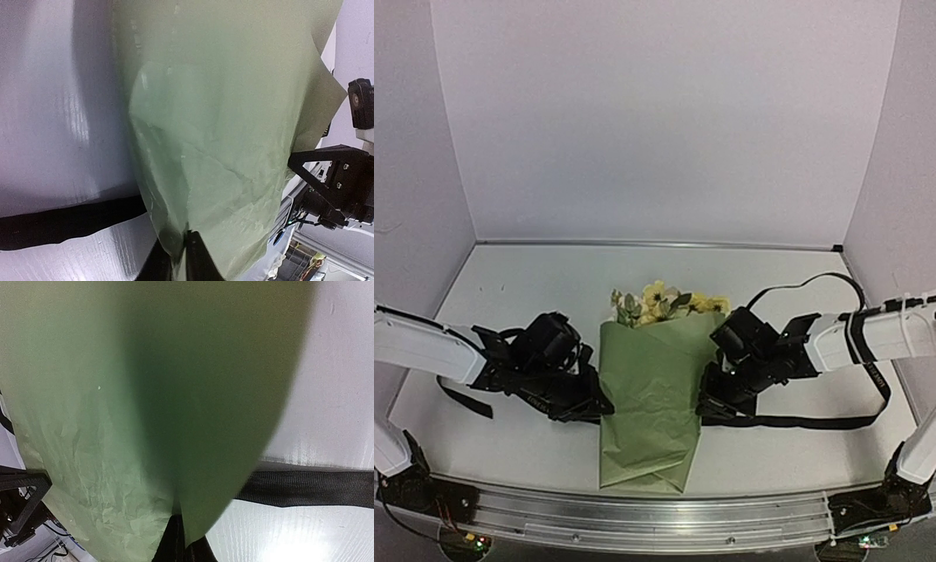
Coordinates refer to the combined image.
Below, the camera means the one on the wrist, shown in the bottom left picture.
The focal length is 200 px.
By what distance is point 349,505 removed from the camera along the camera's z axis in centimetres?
8.4

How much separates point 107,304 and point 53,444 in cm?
11.8

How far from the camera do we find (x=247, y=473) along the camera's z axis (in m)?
0.110

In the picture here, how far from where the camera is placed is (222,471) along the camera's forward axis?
0.370 feet

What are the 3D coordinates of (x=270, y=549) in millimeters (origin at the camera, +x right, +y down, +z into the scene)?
(69, 99, 125)

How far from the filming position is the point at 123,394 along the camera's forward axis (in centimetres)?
11.2

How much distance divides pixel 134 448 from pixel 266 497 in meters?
0.086

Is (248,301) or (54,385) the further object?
(54,385)

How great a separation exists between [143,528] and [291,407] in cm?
12.8

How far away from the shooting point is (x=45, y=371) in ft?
0.437

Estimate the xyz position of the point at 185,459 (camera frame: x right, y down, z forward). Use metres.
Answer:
(0.001, 0.022, 0.115)

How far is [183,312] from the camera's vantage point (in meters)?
0.085

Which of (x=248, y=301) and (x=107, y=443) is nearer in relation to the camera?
(x=248, y=301)

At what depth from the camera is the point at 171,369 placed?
0.098m

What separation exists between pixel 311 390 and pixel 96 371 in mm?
118

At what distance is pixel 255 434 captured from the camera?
0.321 ft

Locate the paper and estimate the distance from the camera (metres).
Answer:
(117, 398), 0.114 metres
